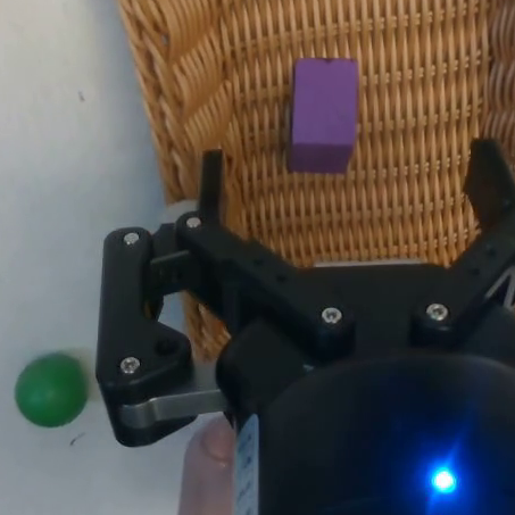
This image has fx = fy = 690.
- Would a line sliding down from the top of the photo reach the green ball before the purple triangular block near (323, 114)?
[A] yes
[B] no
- B
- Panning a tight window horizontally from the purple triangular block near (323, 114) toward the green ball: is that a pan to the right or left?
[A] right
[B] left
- B
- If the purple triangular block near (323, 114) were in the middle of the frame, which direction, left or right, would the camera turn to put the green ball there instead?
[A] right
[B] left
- B
